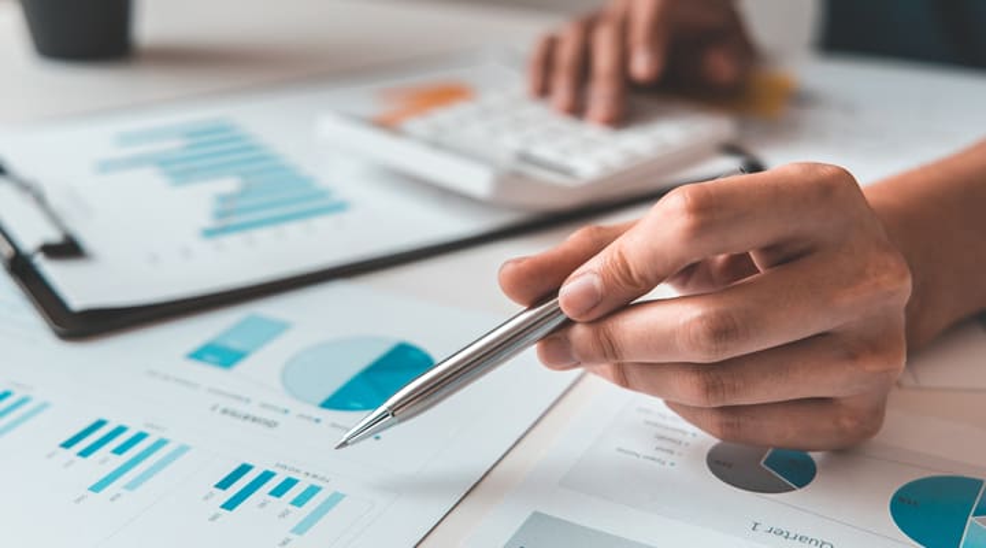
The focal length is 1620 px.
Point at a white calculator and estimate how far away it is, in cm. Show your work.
Position in the image: (515, 137)
Opposite edges: (322, 117), (712, 154)
Apparent size = sqrt((712 - 322)^2 + (154 - 117)^2) = 392 px
Physical size ≈ 17.5 cm
Distance = focal length * physical size / apparent size = 1620 * 17.5 / 392 = 72.3 cm
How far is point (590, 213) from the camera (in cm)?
68.9
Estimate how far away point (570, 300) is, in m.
0.488
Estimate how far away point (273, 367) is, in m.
0.552
